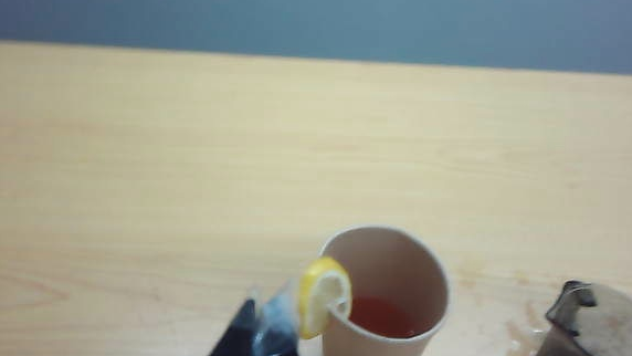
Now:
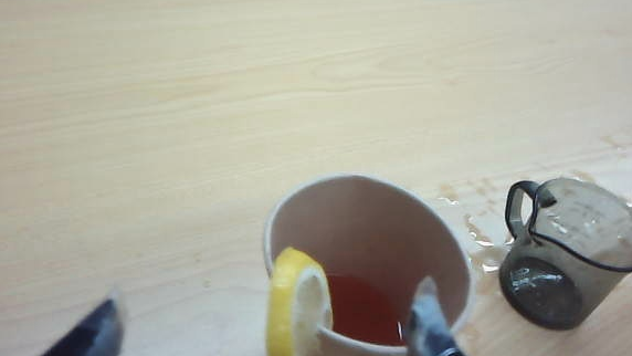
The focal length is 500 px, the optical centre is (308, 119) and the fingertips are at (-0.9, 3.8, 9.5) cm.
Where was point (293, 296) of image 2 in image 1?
[316, 281]
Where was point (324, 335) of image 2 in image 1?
[332, 314]
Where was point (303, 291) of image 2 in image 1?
[325, 282]
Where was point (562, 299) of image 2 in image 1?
out of view
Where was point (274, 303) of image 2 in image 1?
[304, 281]
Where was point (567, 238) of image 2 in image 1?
[590, 337]
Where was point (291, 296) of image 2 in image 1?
[315, 281]
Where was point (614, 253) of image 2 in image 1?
out of view
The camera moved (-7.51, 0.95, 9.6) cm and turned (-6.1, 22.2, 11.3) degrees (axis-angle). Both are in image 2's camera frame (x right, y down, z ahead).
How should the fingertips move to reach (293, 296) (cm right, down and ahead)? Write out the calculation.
Same point in image 1: (316, 281)
Lens distortion: small
With the camera's turn undone = (316, 281) rotated by (6.1, -22.2, -11.3) degrees = (146, 246)
Shift in x = 146 − 293 = -147 px
Pixels from centre = 146 − 308 = -162 px
Depth = (focal length × move right − pixels from centre × move ahead) / shift = (500 × (-7.51) − (-162) × 9.6) / (-147) = (-3755 − (-1555.2)) / (-147) = -2199.8 / (-147) = 15.0 cm
Right of the camera = (x − centre x) × depth / focal length = (293 − 308) × 15.0 / 500 = -0.5 cm
Down from the camera = (y − centre y) × depth / focal length = (296 − 119) × 15.0 / 500 = 5.3 cm
Offset = (right, down, depth) − fingertips = (-0.5, 5.3, 15.0) − (-0.9, 3.8, 9.5) = (0.4, 1.5, 5.5) cm
Between the fingers? no
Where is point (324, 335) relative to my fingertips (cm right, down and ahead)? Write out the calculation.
Same point in image 1: (332, 314)
Lens distortion: small
With the camera's turn undone = (332, 314) rotated by (6.1, -22.2, -11.3) degrees = (170, 273)
Shift in x = 170 − 324 = -154 px
Pixels from centre = 170 − 308 = -138 px
Depth = (focal length × move right − pixels from centre × move ahead) / shift = (500 × (-7.51) − (-138) × 9.6) / (-154) = (-3755 − (-1324.8)) / (-154) = -2430.2 / (-154) = 15.8 cm
Right of the camera = (x − centre x) × depth / focal length = (324 − 308) × 15.8 / 500 = 0.5 cm
Down from the camera = (y − centre y) × depth / focal length = (335 − 119) × 15.8 / 500 = 6.8 cm
Offset = (right, down, depth) − fingertips = (0.5, 6.8, 15.8) − (-0.9, 3.8, 9.5) = (1.4, 3.0, 6.3) cm
Between the fingers? no
